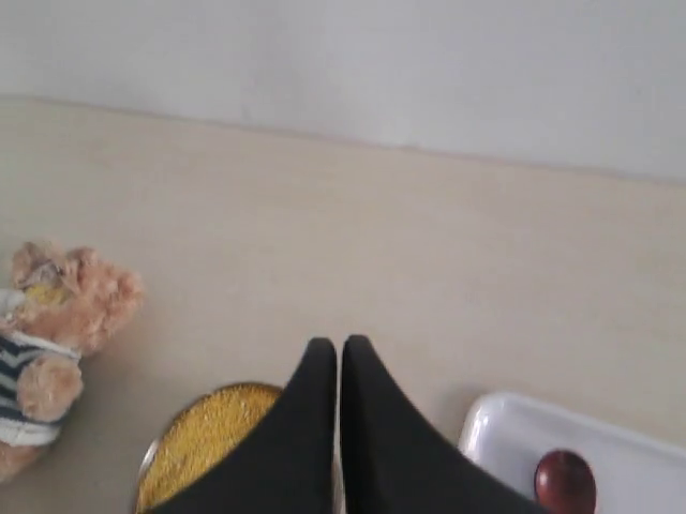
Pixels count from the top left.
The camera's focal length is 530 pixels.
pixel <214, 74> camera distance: 628 millimetres.
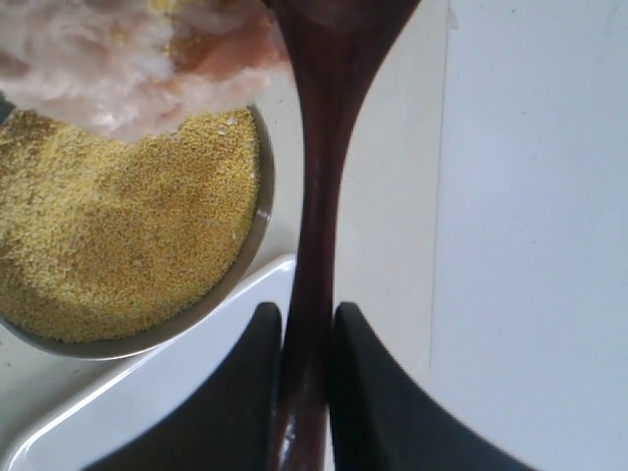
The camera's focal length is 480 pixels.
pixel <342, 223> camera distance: 476 millimetres.
